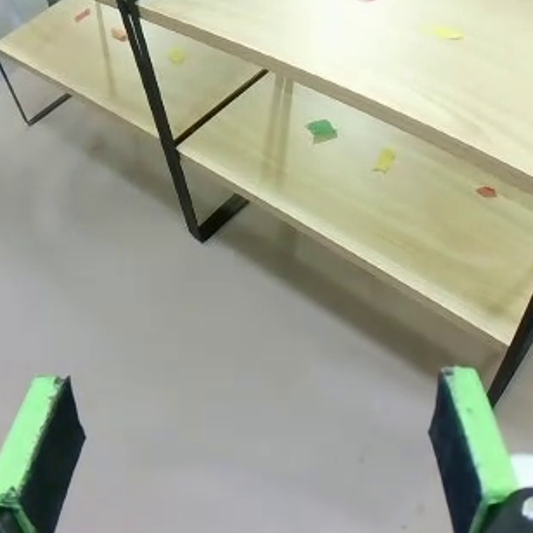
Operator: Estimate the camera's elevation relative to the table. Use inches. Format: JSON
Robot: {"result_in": 24.0}
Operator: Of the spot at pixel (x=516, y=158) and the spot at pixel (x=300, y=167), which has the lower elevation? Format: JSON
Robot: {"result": "spot at pixel (x=300, y=167)"}
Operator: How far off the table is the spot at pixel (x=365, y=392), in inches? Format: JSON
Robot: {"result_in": 0.0}
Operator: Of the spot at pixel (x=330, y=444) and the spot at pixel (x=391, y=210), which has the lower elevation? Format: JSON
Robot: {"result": "spot at pixel (x=330, y=444)"}
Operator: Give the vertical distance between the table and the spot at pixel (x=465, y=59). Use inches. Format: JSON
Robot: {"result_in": 13.3}
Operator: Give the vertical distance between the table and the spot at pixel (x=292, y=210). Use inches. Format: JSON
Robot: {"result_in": 6.2}
